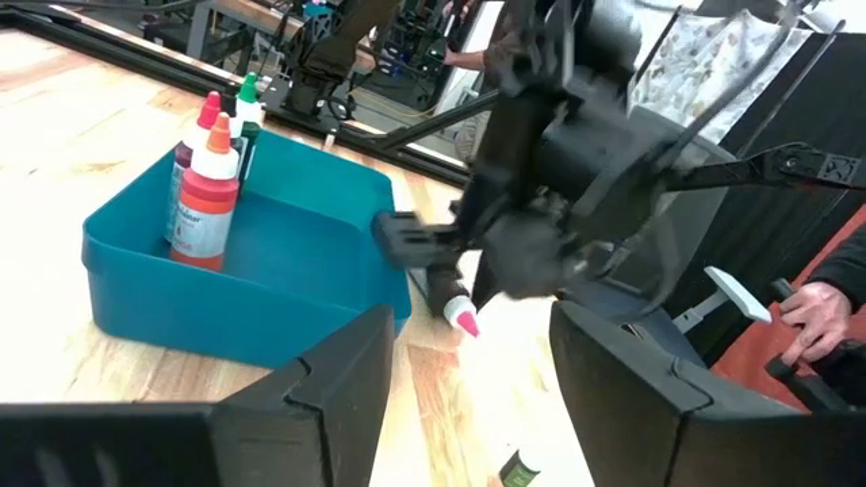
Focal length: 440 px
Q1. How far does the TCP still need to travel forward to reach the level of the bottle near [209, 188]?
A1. 185 mm

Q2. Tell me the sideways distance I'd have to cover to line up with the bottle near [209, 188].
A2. 159 mm to the left

